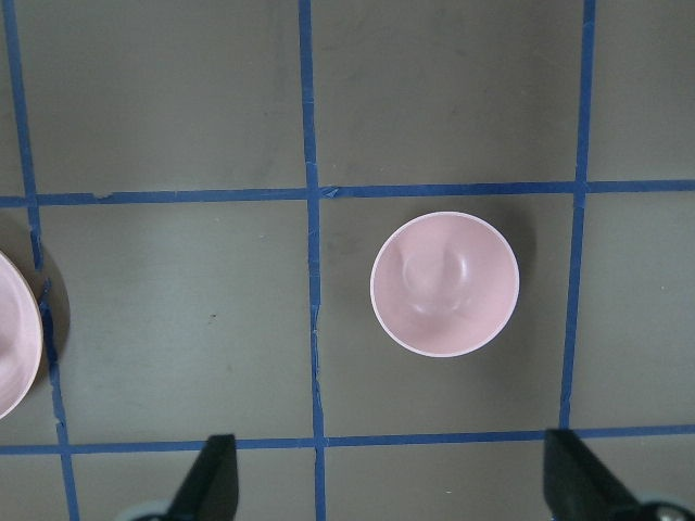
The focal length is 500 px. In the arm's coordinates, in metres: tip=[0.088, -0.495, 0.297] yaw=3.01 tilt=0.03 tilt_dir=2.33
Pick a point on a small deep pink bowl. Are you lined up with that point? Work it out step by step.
Small deep pink bowl: pixel (445, 271)
Going straight down, the gripper lands at: (357, 285)
Error right in the image ≈ 0.078 m
Error up in the image ≈ 0.011 m
Image right, in the arm's axes = (cos(yaw), sin(yaw)) = (cos(3.01), sin(3.01)) = (-0.991, 0.131)
Image up, in the arm's axes = (-sin(yaw), cos(yaw)) = (-0.131, -0.991)
Move = error right × image right + error up × image up = 0.078 × (-0.991, 0.131) + 0.011 × (-0.131, -0.991) = (-0.079, -0.001) m
Target = tip + move = (0.088, -0.495) + (-0.079, -0.001) = (0.009, -0.496) m
Distance to move = √((-0.079)² + (-0.001)²) = 0.079 m
Lined up (within 0.02 m)? 0.079 ≥ 0.02, so no
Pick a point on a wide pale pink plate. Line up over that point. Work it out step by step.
Wide pale pink plate: pixel (20, 319)
Going straight down, the gripper lands at: (357, 285)
Error right in the image ≈ -0.301 m
Error up in the image ≈ -0.020 m
Image right, in the arm's axes = (cos(yaw), sin(yaw)) = (cos(3.01), sin(3.01)) = (-0.991, 0.131)
Image up, in the arm's axes = (-sin(yaw), cos(yaw)) = (-0.131, -0.991)
Move = error right × image right + error up × image up = -0.301 × (-0.991, 0.131) + (-0.020) × (-0.131, -0.991) = (0.301, -0.020) m
Target = tip + move = (0.088, -0.495) + (0.301, -0.020) = (0.389, -0.515) m
Distance to move = √(0.301² + (-0.020)²) = 0.302 m
Lined up already (within 0.02 m)? 0.302 ≥ 0.02, so no
